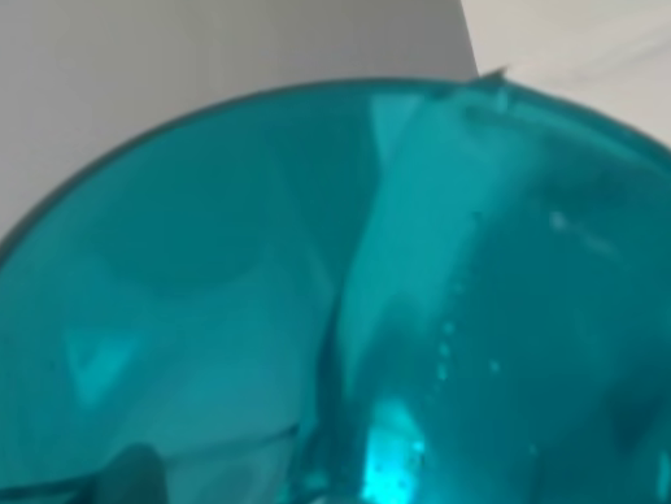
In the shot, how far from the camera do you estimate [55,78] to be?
0.341m

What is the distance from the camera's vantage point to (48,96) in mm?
338

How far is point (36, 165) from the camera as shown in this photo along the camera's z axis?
0.331 metres

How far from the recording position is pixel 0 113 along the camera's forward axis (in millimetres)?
330
